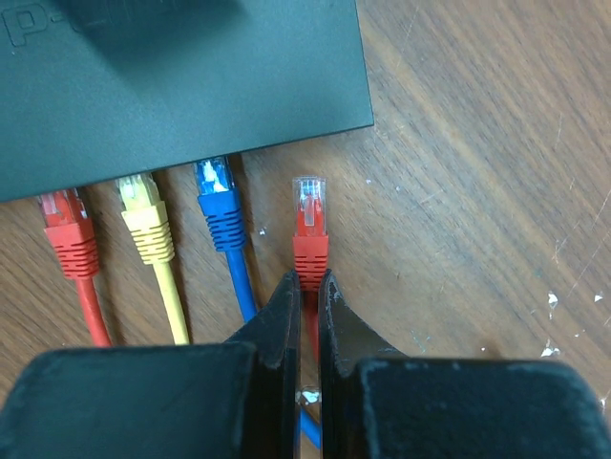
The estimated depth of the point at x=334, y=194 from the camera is 14.9 cm.
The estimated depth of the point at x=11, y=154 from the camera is 12.0 cm.
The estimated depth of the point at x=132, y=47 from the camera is 11.2 cm.
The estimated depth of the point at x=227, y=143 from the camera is 11.9 cm.
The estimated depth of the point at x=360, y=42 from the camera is 11.2 cm.
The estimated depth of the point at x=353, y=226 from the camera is 15.2 cm.
